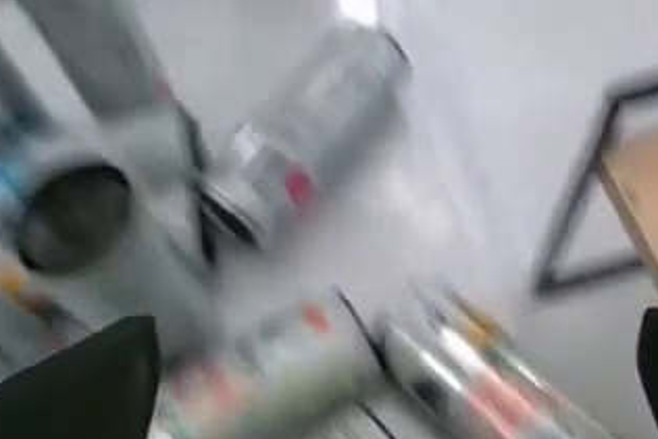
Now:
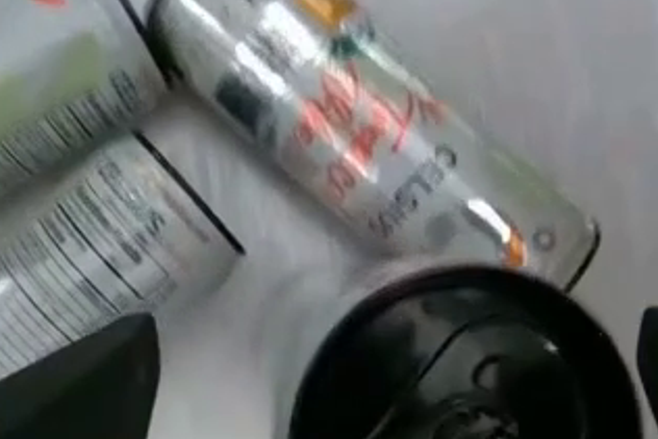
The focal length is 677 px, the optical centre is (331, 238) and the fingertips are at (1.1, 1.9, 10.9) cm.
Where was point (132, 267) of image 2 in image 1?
out of view
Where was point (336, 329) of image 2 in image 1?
out of view
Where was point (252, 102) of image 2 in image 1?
[435, 391]
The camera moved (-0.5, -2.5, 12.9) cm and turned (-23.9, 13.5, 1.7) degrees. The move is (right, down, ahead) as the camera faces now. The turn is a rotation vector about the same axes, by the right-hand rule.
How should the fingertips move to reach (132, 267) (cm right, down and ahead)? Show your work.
In image 1: out of view, so can't triangulate
Estimated depth: about 19.3 cm
Right of the camera = (x - centre x) * depth / focal length = (132 - 331) * 19.3 / 677 = -5.7 cm
Down from the camera = (y - centre y) * depth / focal length = (267 - 238) * 19.3 / 677 = 0.8 cm
From the fingertips = (right, down, depth) - fingertips = (-5.7, 0.8, 19.3) - (1.1, 1.9, 10.9) = (-6.8, -1.1, 8.4) cm
Between the fingers? no
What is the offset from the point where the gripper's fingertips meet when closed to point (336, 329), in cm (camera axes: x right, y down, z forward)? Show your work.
In image 1: out of view, so can't triangulate
Estimated depth: about 10.1 cm
Right of the camera = (x - centre x) * depth / focal length = (336 - 331) * 10.1 / 677 = 0.1 cm
Down from the camera = (y - centre y) * depth / focal length = (329 - 238) * 10.1 / 677 = 1.4 cm
From the fingertips = (right, down, depth) - fingertips = (0.1, 1.4, 10.1) - (1.1, 1.9, 10.9) = (-1.0, -0.5, -0.8) cm
Between the fingers? yes
